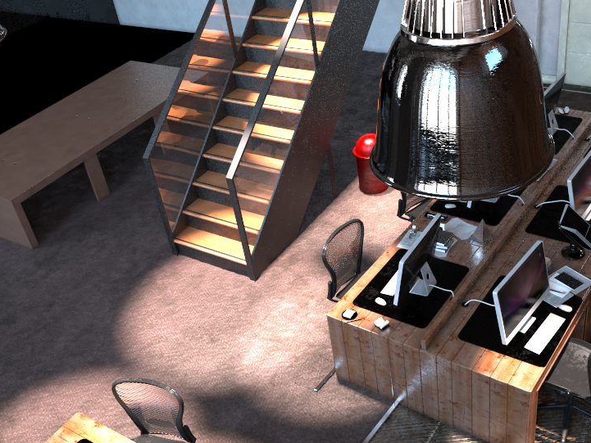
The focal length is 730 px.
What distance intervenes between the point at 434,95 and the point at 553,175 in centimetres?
598

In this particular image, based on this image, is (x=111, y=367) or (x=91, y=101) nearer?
(x=111, y=367)

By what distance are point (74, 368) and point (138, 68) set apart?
5.69 metres

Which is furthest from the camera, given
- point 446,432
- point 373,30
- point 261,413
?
point 373,30

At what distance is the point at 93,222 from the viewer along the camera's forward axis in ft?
30.0

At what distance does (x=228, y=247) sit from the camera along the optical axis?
311 inches

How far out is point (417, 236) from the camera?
264 inches

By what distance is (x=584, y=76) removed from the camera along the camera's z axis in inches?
398

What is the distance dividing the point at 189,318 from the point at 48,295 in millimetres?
1796

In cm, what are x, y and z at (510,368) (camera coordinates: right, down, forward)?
(155, 107, 523)

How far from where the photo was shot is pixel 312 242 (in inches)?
319

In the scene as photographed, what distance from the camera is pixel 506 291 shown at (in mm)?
5198

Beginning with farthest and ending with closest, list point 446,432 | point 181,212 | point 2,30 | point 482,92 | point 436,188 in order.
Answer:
point 181,212 → point 446,432 → point 2,30 → point 436,188 → point 482,92

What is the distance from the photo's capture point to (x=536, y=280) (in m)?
5.51

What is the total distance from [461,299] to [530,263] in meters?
0.70

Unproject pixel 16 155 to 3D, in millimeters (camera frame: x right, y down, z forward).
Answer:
(-3571, -839, 9345)

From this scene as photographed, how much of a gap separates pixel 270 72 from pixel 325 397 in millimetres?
3168

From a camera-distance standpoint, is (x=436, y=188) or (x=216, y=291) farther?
(x=216, y=291)

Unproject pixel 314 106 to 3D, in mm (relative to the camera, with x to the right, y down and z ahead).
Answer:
(205, -1253, 7915)

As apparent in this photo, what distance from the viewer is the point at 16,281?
8335 mm

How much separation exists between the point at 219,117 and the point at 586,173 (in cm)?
406

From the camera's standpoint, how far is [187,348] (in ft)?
22.9

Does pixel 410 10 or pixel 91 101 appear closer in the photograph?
pixel 410 10
